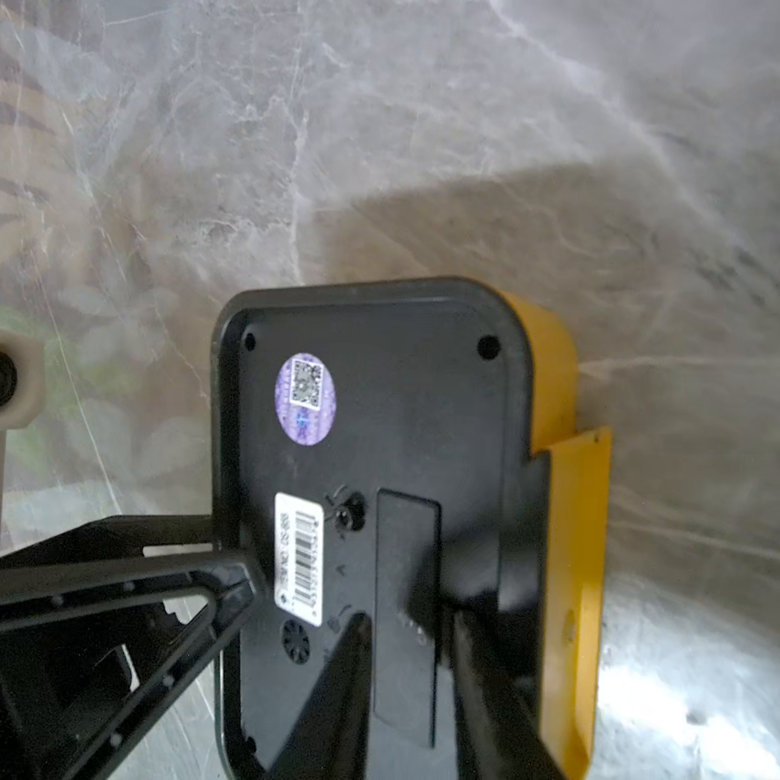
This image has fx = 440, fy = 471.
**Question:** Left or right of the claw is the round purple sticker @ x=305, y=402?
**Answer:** Left.

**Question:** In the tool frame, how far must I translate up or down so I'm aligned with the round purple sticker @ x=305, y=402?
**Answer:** 31 millimetres up.

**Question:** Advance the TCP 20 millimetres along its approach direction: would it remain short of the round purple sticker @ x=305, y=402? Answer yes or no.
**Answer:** Yes.

